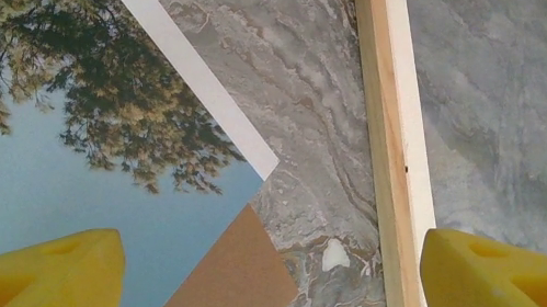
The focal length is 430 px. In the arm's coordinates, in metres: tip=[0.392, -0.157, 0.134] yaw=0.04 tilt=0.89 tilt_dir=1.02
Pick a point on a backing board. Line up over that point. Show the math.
Backing board: at (228, 298)
Going straight down, the gripper lands at: (120, 229)
Error right in the picture: about 0.056 m
Error up in the picture: about -0.034 m
Picture right, in the arm's axes = (cos(yaw), sin(yaw)) = (cos(0.04), sin(0.04)) = (0.999, 0.040)
Picture up, in the arm's axes = (-sin(yaw), cos(yaw)) = (-0.040, 0.999)
Move = error right * picture right + error up * picture up = 0.056 * (0.999, 0.040) + (-0.034) * (-0.040, 0.999) = (0.057, -0.032) m
Target = tip + move = (0.392, -0.157) + (0.057, -0.032) = (0.449, -0.189) m
Distance to move = sqrt(0.057^2 + (-0.032)^2) = 0.065 m
Lined up to begin with (within 0.02 m)? 0.065 >= 0.02, so no
